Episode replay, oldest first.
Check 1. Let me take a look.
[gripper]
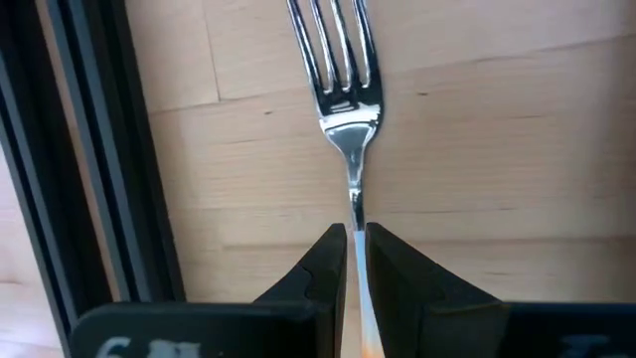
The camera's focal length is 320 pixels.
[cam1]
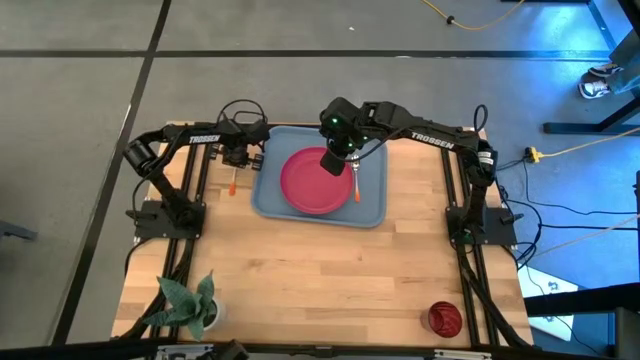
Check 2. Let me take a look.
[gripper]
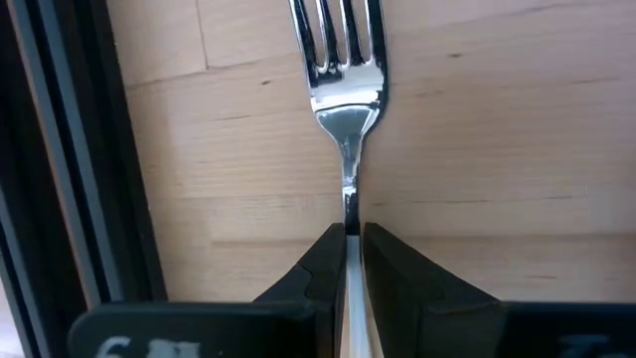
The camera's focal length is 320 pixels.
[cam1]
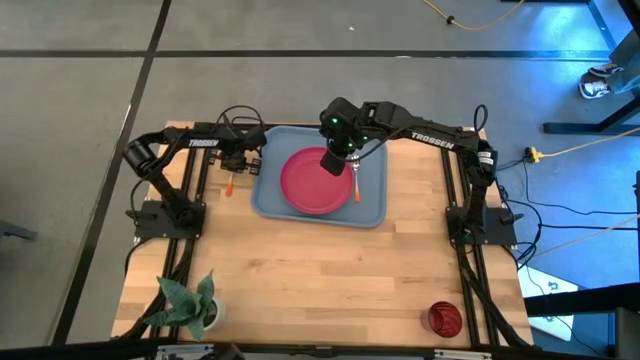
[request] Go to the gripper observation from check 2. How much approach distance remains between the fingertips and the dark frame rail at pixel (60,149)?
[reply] 0.7 in
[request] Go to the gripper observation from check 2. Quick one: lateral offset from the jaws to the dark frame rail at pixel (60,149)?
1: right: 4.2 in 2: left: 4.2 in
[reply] 2: left: 4.2 in
